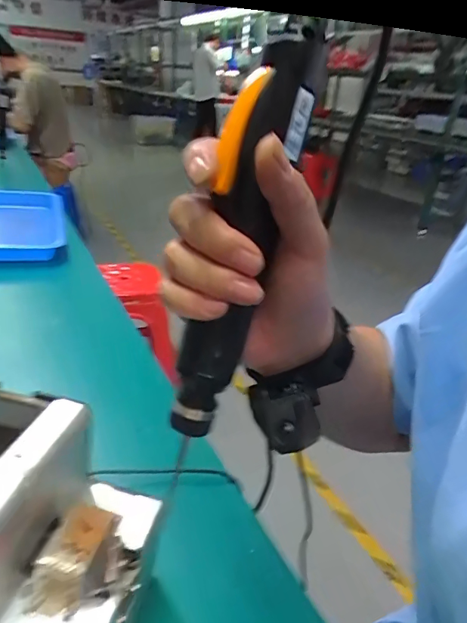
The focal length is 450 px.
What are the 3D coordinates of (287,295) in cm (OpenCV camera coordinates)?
(2.7, -0.8, 22.4)

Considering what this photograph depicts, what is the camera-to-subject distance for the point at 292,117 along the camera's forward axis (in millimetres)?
204

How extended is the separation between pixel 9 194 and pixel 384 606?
3.785 feet

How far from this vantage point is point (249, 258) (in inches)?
7.94

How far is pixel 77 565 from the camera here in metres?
0.242

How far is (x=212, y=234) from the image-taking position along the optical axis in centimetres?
20.7

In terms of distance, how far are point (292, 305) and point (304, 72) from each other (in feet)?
0.353

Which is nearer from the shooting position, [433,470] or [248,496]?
[433,470]

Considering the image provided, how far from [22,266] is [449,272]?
75.6cm

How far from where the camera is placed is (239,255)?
0.665 feet

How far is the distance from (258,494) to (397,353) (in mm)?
195

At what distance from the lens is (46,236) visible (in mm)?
1178

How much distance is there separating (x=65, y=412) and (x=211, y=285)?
14.3 cm

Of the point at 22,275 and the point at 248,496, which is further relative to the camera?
the point at 22,275

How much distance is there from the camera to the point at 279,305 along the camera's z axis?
227 millimetres

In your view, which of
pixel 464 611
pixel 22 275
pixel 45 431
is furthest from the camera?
pixel 22 275

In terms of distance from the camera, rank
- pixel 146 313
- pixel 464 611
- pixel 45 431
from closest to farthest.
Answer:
pixel 464 611
pixel 45 431
pixel 146 313

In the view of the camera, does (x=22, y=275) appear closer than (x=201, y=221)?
No

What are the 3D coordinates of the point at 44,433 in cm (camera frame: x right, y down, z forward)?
(-11.2, 7.2, 26.6)

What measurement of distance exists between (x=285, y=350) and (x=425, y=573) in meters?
0.139

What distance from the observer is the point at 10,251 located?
82.5 centimetres

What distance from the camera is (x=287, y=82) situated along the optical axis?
0.659 feet

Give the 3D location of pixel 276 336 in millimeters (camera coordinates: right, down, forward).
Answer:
(23, 13, 240)
